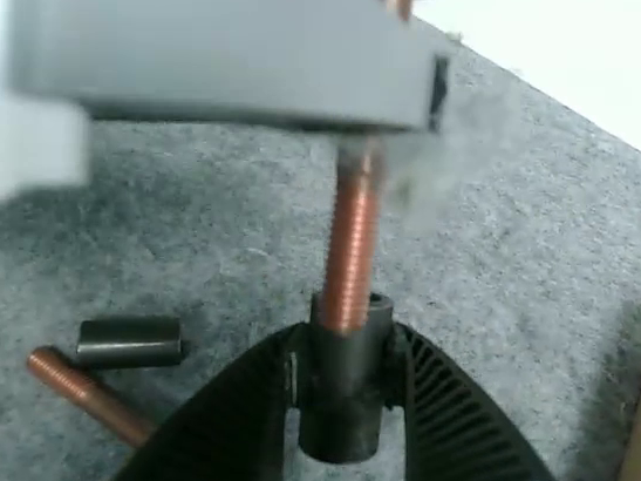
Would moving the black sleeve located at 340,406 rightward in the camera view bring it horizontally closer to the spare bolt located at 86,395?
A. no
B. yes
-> A
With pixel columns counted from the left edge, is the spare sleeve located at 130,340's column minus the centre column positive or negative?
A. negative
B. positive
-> A
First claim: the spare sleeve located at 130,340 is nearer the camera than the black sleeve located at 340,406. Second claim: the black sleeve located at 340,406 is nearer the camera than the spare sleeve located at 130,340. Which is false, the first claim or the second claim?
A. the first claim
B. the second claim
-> A
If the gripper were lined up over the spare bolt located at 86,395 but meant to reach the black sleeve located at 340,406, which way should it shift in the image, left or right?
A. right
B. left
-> A
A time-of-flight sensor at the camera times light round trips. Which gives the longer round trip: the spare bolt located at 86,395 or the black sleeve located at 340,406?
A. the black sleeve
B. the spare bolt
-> B
